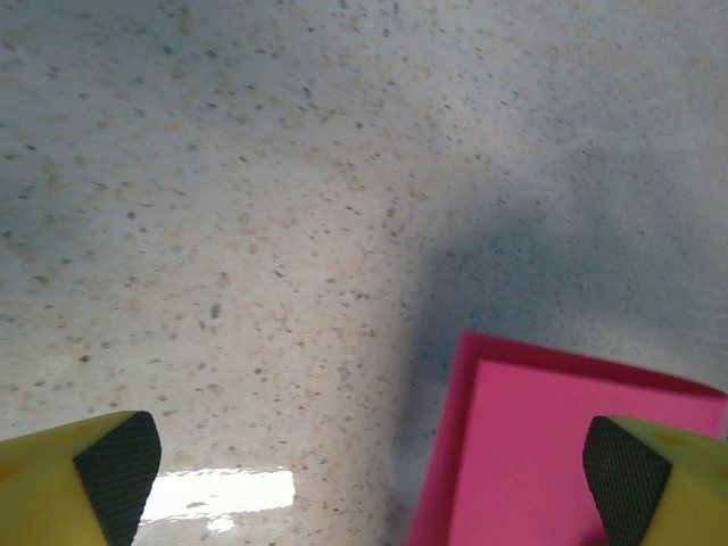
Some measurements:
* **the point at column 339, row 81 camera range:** 172 millimetres
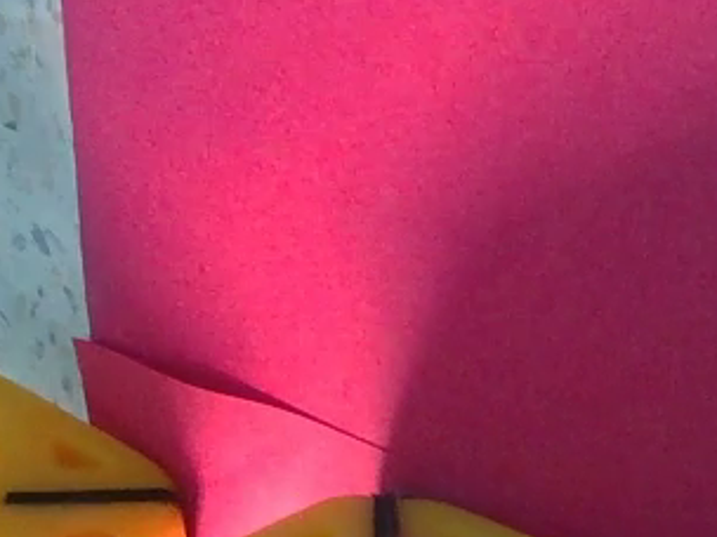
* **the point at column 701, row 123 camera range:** 64 millimetres
